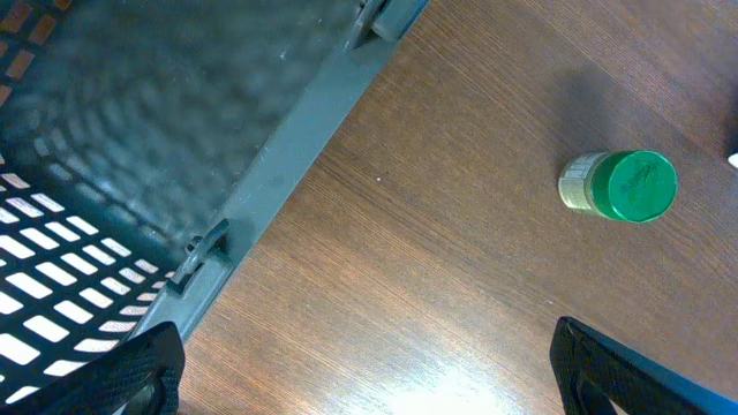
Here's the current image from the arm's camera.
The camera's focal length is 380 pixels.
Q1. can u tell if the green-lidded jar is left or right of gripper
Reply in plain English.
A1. Right, I think.

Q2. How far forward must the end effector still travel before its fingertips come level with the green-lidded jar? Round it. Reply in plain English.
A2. Close to 24 centimeters.

